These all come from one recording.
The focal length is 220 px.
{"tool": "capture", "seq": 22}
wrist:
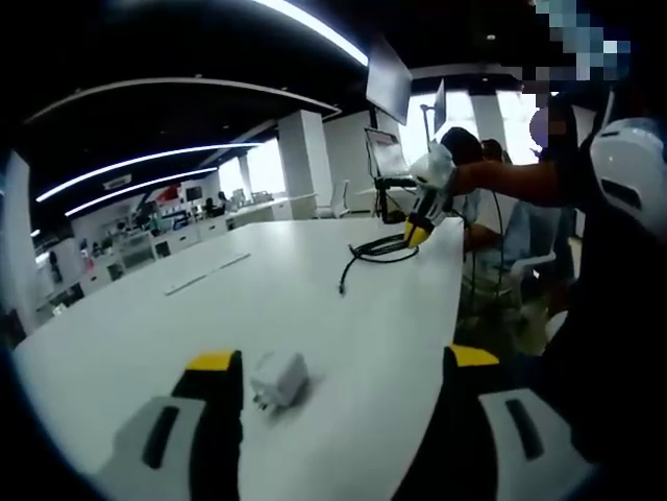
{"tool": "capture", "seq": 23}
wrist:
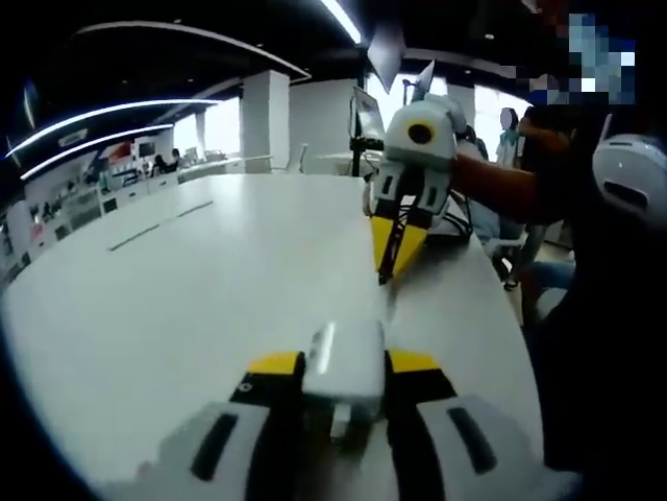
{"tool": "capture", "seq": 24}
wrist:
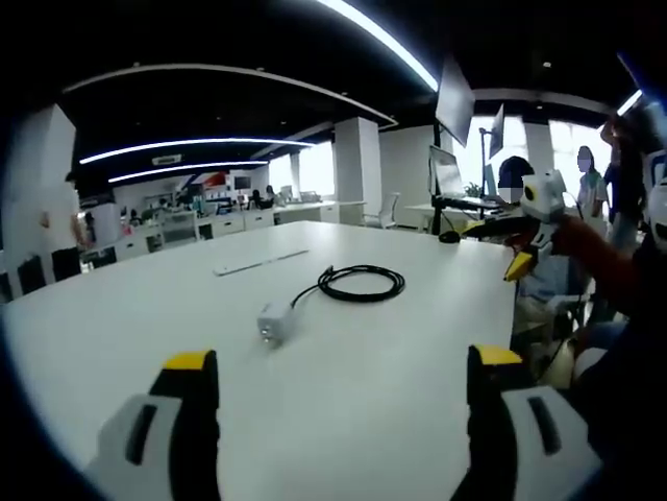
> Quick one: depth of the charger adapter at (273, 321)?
0.25 meters
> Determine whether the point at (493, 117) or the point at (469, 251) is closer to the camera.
the point at (469, 251)
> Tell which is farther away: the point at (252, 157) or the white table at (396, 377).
the point at (252, 157)
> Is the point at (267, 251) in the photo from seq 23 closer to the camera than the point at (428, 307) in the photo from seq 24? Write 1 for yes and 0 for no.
1
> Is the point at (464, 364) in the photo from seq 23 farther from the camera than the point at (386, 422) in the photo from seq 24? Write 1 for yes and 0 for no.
0
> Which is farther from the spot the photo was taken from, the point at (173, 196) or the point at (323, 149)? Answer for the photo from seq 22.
the point at (173, 196)
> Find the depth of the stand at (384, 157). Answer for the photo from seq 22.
0.94 meters
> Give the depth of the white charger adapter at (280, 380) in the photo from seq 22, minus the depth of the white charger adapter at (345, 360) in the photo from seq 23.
0.07 meters
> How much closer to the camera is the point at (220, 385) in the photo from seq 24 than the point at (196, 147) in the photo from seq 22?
3.98 meters
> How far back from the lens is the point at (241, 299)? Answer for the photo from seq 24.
0.38 meters
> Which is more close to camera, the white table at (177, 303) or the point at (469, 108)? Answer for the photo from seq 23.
the white table at (177, 303)
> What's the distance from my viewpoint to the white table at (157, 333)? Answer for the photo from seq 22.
0.27 meters
